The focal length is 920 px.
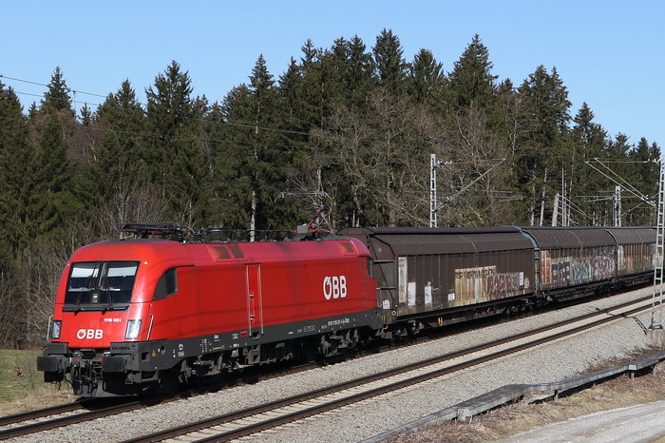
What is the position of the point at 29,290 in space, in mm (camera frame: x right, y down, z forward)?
(-16704, 3808, 52915)

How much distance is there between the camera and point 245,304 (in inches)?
895

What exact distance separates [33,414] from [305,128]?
49.7 meters

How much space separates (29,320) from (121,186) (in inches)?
704

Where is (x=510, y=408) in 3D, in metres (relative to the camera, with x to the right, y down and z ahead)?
(4.00, 4.19, 20.55)

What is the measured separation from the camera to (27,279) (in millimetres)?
56114

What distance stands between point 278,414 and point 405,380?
4.90 metres

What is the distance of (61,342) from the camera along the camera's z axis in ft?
65.3

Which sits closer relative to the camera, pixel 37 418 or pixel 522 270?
pixel 37 418

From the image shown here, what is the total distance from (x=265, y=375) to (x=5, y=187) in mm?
45596

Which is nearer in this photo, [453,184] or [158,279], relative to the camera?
[158,279]

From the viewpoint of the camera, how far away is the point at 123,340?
19406 mm

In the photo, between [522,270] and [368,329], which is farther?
[522,270]

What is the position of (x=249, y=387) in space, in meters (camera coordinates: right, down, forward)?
(-2.01, 4.04, 22.83)

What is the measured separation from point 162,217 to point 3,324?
1351 cm

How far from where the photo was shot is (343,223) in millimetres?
68247

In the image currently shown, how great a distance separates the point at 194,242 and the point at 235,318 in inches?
81.8

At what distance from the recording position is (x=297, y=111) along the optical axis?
6828 cm

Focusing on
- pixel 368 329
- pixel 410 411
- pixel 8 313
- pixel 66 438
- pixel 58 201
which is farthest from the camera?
pixel 58 201

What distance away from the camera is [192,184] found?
67.8 meters

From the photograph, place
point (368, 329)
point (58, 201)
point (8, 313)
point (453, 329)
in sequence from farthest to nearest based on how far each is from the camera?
1. point (58, 201)
2. point (8, 313)
3. point (453, 329)
4. point (368, 329)

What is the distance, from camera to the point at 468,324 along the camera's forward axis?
38.4 meters

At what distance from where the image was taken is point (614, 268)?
51381 mm
